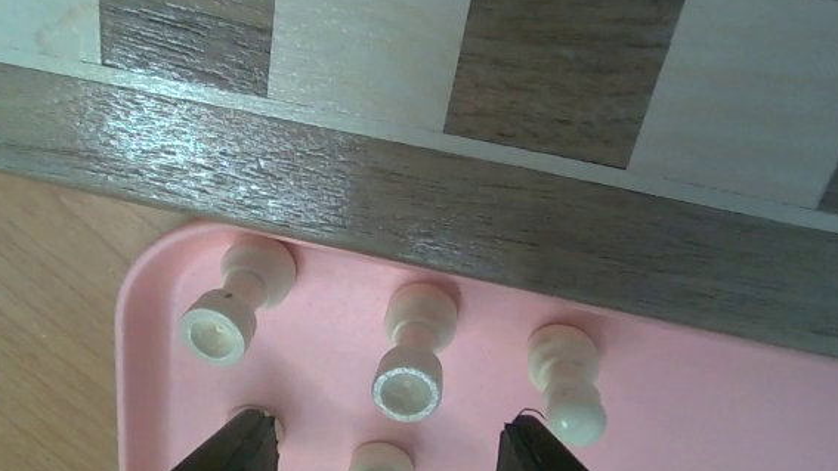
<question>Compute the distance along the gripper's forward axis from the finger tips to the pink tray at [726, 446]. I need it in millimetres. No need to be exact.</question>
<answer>32 millimeters</answer>
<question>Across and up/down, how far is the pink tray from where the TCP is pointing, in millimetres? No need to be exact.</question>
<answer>right 80 millimeters; down 32 millimeters</answer>
